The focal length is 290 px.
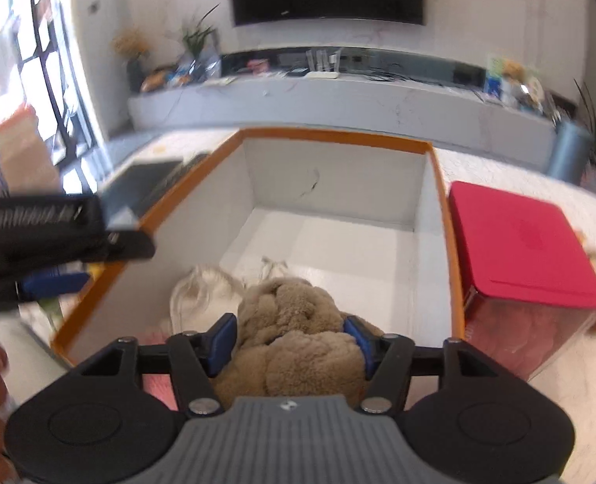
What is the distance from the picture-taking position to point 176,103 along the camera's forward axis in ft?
6.104

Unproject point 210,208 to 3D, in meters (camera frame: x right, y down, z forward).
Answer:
(-0.084, -0.033, 0.274)

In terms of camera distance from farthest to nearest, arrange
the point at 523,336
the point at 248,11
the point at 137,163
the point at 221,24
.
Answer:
the point at 221,24 > the point at 248,11 > the point at 137,163 > the point at 523,336

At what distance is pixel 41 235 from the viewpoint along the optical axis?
0.224ft

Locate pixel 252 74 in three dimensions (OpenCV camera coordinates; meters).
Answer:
(-0.295, -1.131, 1.727)

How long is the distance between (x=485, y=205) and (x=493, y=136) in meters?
1.600

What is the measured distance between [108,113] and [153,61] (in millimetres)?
592

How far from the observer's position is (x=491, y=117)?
1.250 meters

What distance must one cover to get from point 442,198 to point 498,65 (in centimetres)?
179.5

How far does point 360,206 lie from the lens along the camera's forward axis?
335 millimetres

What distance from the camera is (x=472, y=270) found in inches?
5.39

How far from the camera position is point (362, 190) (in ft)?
1.051

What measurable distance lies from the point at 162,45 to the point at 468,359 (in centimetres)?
261.6

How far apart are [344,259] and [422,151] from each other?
5.46 inches

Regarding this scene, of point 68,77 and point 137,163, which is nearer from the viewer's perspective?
point 137,163

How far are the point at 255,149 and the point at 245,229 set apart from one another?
95mm

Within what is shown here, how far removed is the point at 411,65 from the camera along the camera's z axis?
144.8 cm

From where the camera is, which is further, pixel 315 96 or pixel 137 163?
pixel 315 96

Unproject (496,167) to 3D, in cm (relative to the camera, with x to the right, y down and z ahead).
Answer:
(37.7, -14.4, 45.0)

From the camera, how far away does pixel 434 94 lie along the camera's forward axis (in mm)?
1311

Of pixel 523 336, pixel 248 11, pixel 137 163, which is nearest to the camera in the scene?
pixel 523 336

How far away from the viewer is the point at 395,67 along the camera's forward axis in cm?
149.4

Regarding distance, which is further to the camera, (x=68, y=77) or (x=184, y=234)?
(x=68, y=77)
